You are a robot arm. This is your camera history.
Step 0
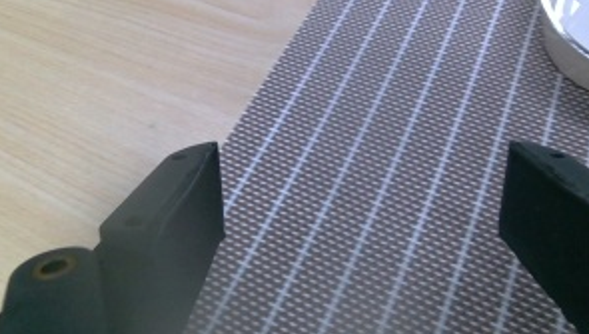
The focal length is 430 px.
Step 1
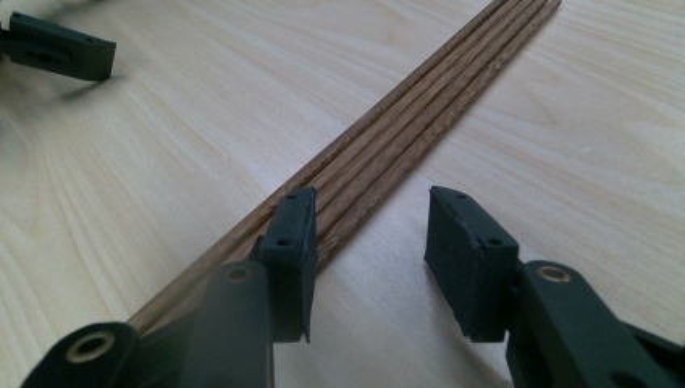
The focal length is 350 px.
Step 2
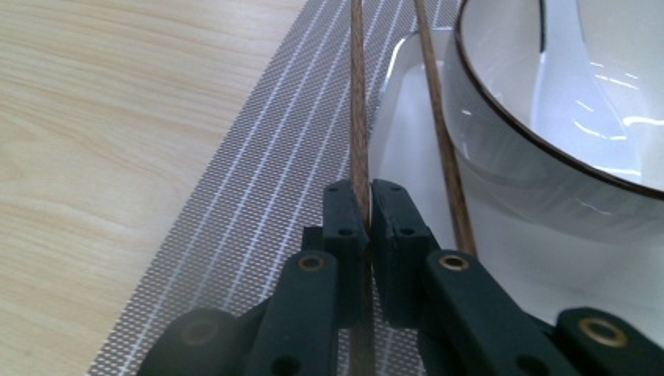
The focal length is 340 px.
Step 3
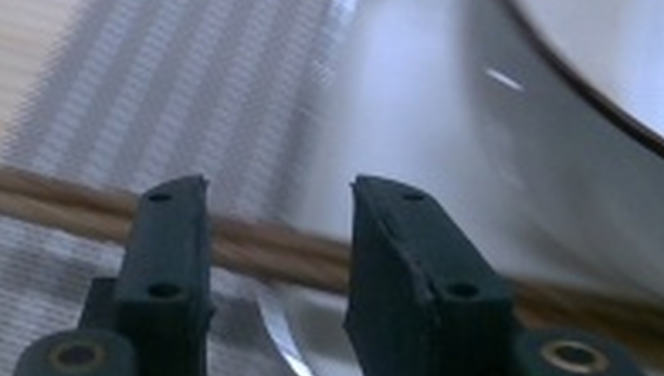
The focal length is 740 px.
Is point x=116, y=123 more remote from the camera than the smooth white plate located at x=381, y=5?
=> nope
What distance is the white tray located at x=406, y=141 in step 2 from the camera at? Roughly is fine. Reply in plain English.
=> The camera's distance to the white tray located at x=406, y=141 in step 2 comes out to 0.17 meters.
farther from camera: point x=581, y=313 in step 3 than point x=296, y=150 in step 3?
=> nope
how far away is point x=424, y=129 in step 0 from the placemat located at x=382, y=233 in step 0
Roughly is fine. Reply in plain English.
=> A string stretched from the placemat located at x=382, y=233 in step 0 to point x=424, y=129 in step 0 would measure 0.04 meters.
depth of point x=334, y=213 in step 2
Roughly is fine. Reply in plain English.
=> The photo places point x=334, y=213 in step 2 at a depth of 0.09 meters.
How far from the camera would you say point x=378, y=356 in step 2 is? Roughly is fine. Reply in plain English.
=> Point x=378, y=356 in step 2 appears at a camera distance of 0.11 meters.
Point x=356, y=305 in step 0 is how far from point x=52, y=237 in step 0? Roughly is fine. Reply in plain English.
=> The straight-line distance between point x=52, y=237 in step 0 and point x=356, y=305 in step 0 is 0.09 meters.
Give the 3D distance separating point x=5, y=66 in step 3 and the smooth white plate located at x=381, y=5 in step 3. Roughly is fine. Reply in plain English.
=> Going straight from point x=5, y=66 in step 3 to the smooth white plate located at x=381, y=5 in step 3 covers 0.10 meters.
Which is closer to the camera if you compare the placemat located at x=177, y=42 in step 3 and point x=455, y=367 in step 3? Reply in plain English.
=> Of the placemat located at x=177, y=42 in step 3 and point x=455, y=367 in step 3, the one in front from the camera's view is point x=455, y=367 in step 3.
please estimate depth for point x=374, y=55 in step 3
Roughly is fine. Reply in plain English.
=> The camera's distance to point x=374, y=55 in step 3 comes out to 0.20 meters.
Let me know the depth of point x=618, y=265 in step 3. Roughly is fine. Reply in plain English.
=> The z-distance from the camera to point x=618, y=265 in step 3 is 0.13 meters.
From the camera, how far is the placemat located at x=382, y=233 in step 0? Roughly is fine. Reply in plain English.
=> In camera coordinates, the placemat located at x=382, y=233 in step 0 has a depth of 0.12 meters.
